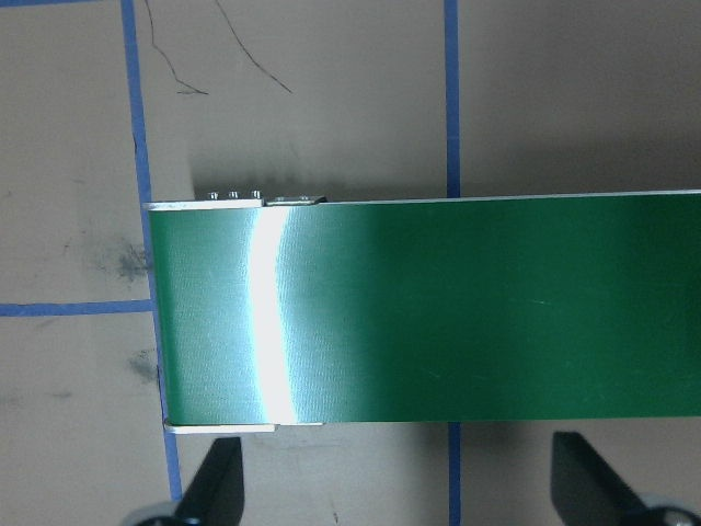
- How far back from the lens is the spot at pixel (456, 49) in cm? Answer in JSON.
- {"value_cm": 37.9}
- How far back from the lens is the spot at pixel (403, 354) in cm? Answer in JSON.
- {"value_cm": 34.4}
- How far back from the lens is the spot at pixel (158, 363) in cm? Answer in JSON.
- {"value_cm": 42.6}
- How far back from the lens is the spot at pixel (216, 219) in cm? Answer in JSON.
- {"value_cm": 33.5}
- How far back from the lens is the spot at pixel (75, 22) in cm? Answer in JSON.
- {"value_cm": 38.7}
